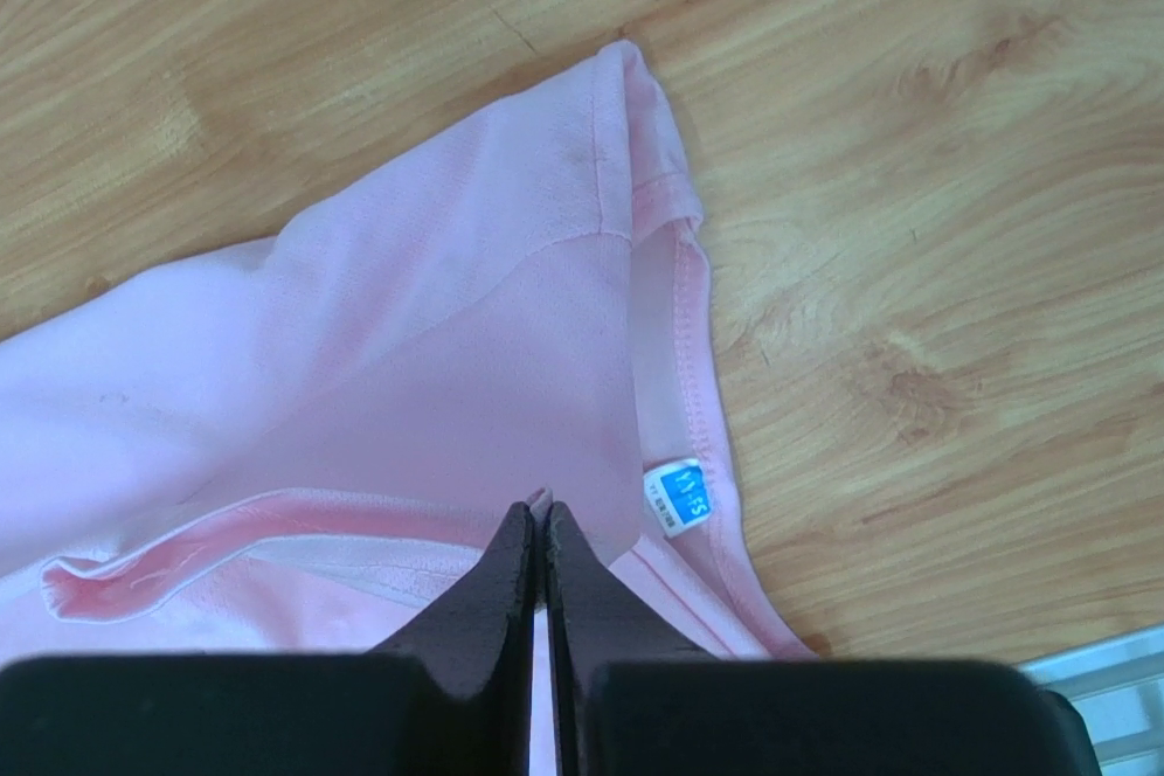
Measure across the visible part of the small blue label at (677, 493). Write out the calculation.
Physical size ~ 2.5 cm
Endpoints: (665, 462), (692, 527)
Size in pixels = sqrt((692 - 665)**2 + (527 - 462)**2) = 70 px
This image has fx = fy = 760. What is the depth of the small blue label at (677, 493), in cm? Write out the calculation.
Distance = focal length * physical size / size in pixels = 760 * 2.5 / 70 = 27.1 cm
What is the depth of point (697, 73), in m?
0.234
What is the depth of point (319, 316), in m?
0.263
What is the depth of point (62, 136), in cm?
26.4
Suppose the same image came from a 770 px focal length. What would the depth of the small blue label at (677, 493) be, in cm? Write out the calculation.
Distance = focal length * physical size / size in pixels = 770 * 2.5 / 70 = 27.5 cm
